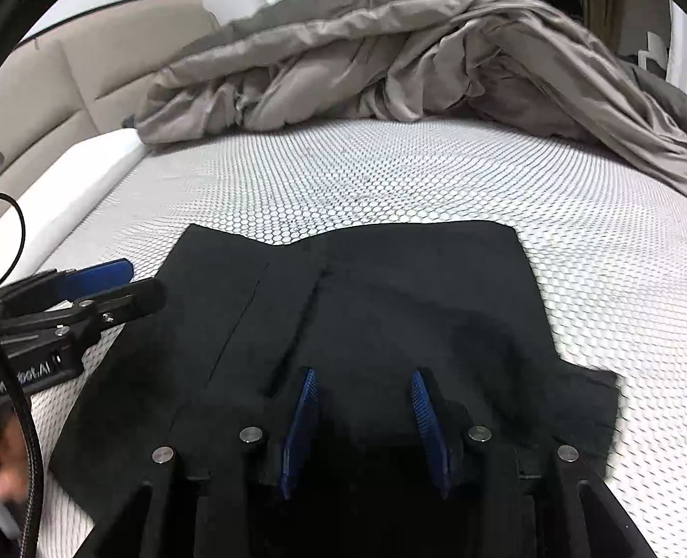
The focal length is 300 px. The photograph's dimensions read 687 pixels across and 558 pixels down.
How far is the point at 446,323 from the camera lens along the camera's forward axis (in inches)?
5.94

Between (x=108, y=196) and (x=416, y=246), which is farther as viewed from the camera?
(x=108, y=196)

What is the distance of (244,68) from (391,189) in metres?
0.36

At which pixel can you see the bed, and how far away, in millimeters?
[399,174], 345 millimeters

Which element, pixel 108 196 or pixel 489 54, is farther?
pixel 108 196

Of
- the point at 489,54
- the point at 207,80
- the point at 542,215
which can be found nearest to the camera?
the point at 542,215

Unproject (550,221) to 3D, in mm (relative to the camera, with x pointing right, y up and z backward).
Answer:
(214, 64, -258)

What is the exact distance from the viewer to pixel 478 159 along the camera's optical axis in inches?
14.01

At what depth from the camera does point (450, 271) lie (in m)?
0.18

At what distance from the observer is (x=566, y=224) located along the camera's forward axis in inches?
9.92

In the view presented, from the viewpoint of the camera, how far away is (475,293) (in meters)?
0.17

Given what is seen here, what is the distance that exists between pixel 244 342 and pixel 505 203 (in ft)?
0.94

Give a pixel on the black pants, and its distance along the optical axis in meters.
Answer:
(399, 308), 0.161 meters

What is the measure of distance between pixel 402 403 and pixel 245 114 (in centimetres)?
57.3

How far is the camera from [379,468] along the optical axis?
102mm

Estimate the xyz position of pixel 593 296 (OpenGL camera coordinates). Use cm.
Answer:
(21.1, -1.0, -19.1)

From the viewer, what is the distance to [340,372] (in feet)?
0.45

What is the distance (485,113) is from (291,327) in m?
0.54

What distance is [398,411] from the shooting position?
0.12m
